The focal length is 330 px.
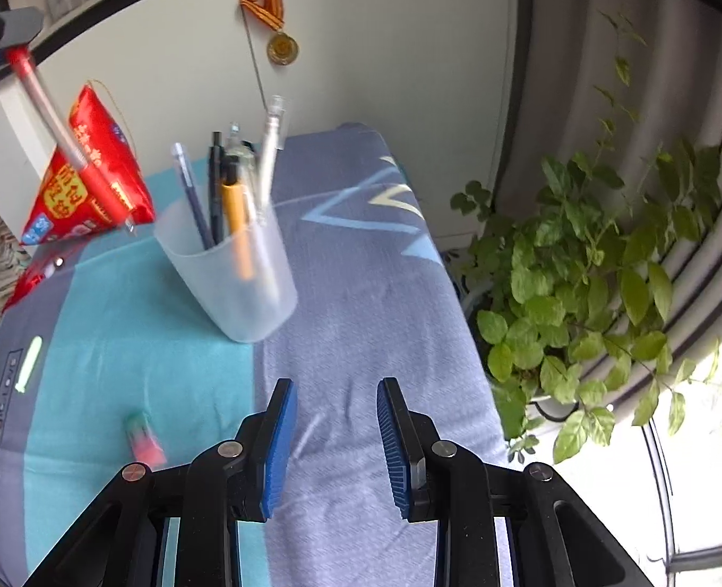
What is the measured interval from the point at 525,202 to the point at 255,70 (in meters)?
0.715

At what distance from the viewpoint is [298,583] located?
12.6cm

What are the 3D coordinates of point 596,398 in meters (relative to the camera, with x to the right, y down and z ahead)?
(0.323, 0.138, 0.343)

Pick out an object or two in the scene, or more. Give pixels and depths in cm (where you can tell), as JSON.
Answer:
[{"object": "red pyramid pouch", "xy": [113, 154], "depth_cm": 28.2}, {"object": "pink-and-green eraser", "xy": [145, 439], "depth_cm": 16.9}, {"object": "table", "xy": [368, 312], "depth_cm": 23.8}, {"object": "pen cup", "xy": [230, 280], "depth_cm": 17.5}, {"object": "pale green cap-like stick", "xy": [29, 362]}]

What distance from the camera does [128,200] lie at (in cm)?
30.3

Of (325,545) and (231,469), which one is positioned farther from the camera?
(325,545)

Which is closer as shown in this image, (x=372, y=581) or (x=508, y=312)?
(x=372, y=581)

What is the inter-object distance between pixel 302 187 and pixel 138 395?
0.854ft

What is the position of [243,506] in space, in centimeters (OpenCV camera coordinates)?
(-2.7, 5.1, 6.3)

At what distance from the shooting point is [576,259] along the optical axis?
1.276ft

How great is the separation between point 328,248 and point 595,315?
424mm

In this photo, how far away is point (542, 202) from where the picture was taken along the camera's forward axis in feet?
1.327

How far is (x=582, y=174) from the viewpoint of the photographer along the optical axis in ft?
1.142

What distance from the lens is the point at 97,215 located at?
0.291 meters

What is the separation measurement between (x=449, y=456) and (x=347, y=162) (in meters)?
0.352

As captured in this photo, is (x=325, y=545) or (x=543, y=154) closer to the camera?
(x=325, y=545)

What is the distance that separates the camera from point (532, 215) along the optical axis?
759mm

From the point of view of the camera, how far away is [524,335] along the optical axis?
1.453 feet
